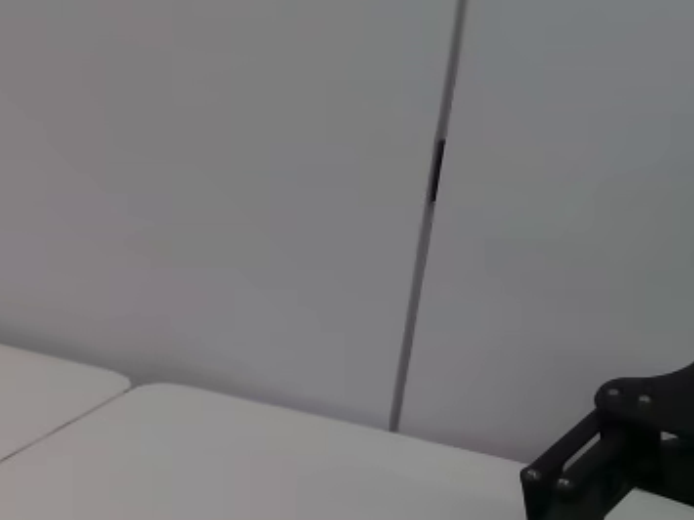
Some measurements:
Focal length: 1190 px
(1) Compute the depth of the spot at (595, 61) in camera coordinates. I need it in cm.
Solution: Estimated at 70.7 centimetres.
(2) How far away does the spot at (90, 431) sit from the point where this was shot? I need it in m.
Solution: I'd say 0.715 metres.
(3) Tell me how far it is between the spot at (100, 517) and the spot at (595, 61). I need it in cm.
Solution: They're about 38.1 centimetres apart.
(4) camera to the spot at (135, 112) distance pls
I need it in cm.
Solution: Maybe 80.8 centimetres.
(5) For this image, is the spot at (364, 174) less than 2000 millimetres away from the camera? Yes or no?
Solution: yes
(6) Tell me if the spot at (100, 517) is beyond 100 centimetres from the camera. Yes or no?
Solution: no
